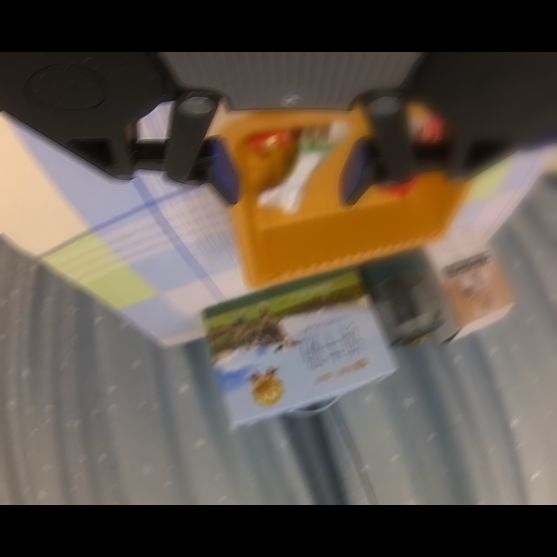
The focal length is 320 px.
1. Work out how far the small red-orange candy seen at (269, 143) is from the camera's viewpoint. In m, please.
Depth: 0.265 meters.
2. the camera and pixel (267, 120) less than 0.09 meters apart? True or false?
false
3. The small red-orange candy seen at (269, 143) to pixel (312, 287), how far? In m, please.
The distance is about 0.310 meters.
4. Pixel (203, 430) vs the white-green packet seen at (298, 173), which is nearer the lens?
The white-green packet seen at (298, 173), it seems.
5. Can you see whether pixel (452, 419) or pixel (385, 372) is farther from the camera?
Pixel (452, 419), by depth.
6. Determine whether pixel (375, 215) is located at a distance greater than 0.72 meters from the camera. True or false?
false
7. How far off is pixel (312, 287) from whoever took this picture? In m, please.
It's 0.535 meters away.
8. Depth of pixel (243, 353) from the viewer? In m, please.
It's roughly 0.501 meters from the lens.
